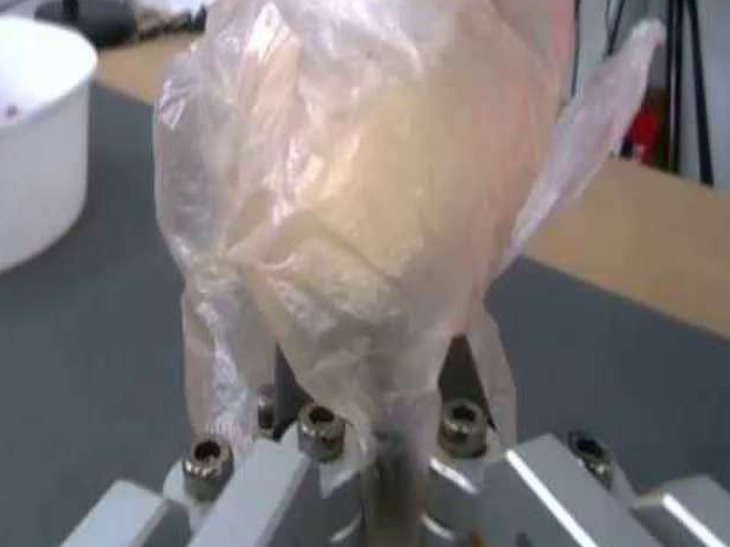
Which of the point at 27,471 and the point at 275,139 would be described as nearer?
the point at 275,139

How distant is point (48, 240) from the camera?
408 millimetres

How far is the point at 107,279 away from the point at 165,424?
0.13m

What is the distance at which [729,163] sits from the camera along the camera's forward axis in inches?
105.86

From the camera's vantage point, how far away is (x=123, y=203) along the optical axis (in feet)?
1.61

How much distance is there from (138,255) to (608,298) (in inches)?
14.87

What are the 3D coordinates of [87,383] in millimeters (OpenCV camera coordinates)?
(-176, 53, 341)

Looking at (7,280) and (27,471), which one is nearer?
(27,471)

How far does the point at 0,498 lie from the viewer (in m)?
0.28

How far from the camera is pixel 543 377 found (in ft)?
1.30

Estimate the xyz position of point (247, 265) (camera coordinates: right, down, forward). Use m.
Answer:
(-0.026, -0.001, 0.122)

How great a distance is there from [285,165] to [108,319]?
0.32 m

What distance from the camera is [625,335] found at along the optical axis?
0.44m

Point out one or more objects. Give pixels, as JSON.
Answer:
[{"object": "crumpled bag", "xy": [375, 144]}]

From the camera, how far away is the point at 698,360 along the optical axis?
429 mm

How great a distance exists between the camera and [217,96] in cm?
13.4

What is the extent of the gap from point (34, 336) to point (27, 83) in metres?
0.22

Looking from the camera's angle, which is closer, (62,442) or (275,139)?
(275,139)
